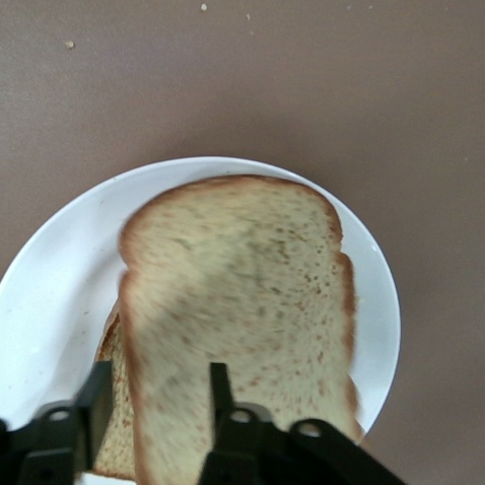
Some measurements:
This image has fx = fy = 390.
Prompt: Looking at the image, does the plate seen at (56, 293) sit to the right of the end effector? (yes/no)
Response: No.

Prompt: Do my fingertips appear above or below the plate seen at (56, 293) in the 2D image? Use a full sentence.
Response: The fingertips appear below the plate seen at (56, 293) in the 2D image.

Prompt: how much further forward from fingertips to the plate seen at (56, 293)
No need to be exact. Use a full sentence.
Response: Along the tool axis, the plate seen at (56, 293) sits beyond the tool tip by 4 cm.

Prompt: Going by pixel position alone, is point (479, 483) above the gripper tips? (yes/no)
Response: No.

